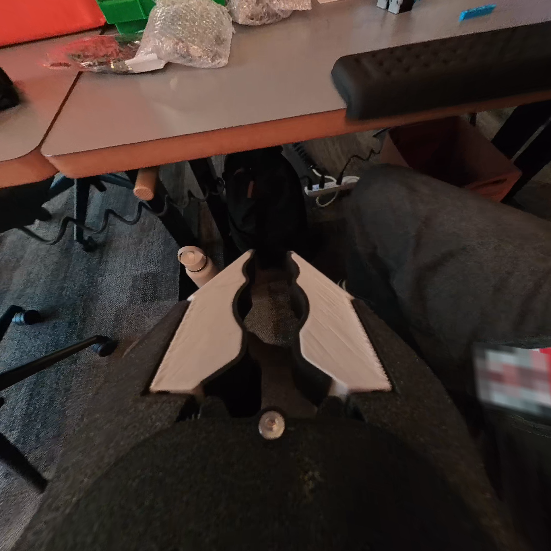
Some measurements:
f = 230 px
measured distance the point at (116,21) to the point at (82,211) (cm): 89
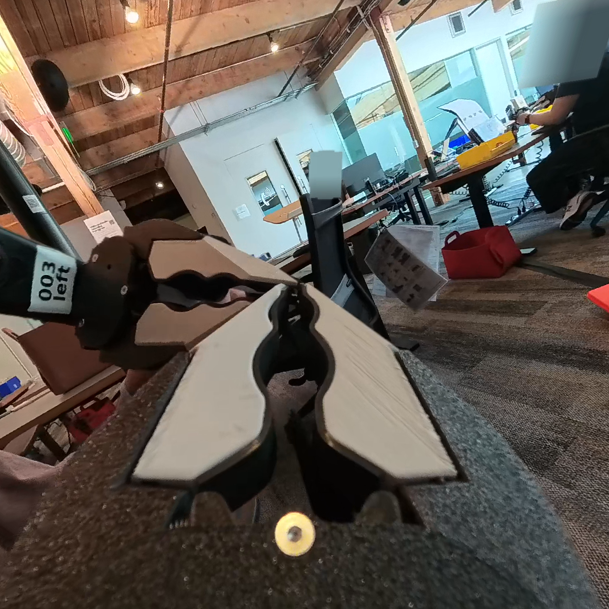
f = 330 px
measured distance the point at (361,239) to the point at (78,101) (cm): 404
